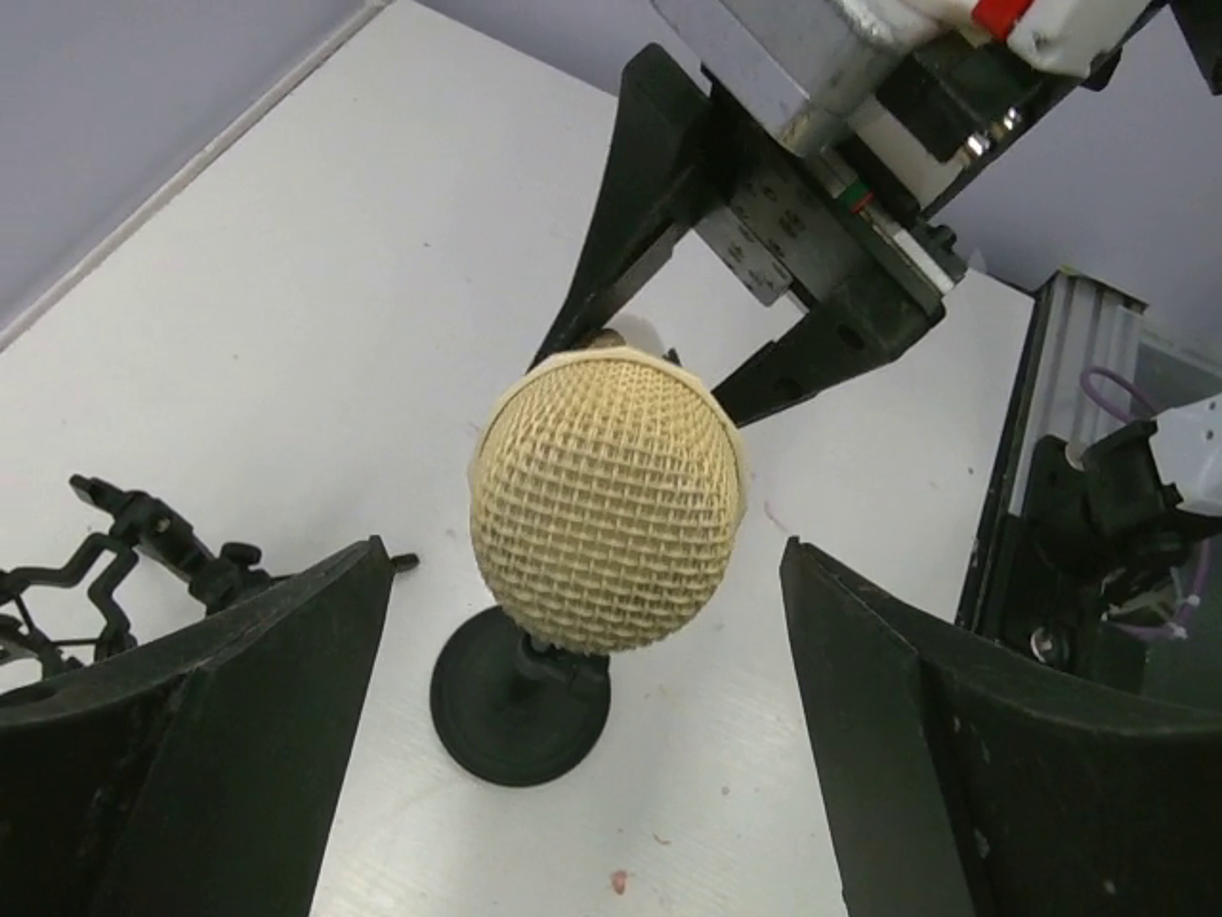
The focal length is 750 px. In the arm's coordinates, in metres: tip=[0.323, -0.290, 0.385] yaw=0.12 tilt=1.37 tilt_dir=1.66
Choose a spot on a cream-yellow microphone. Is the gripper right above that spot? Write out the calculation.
Cream-yellow microphone: pixel (608, 467)
Where the gripper would land: (584, 561)
Error right in the image ≈ 0.001 m
Error up in the image ≈ 0.005 m
Image right, in the arm's axes = (cos(yaw), sin(yaw)) = (cos(0.12), sin(0.12)) = (0.993, 0.120)
Image up, in the arm's axes = (-sin(yaw), cos(yaw)) = (-0.120, 0.993)
Move = error right × image right + error up × image up = 0.001 × (0.993, 0.120) + 0.005 × (-0.120, 0.993) = (0.000, 0.005) m
Goal = tip + move = (0.323, -0.290) + (0.000, 0.005) = (0.323, -0.285) m
Length of the move = √(0.000² + 0.005²) = 0.005 m
Lined up (within 0.02 m)? 0.005 < 0.02, so yes
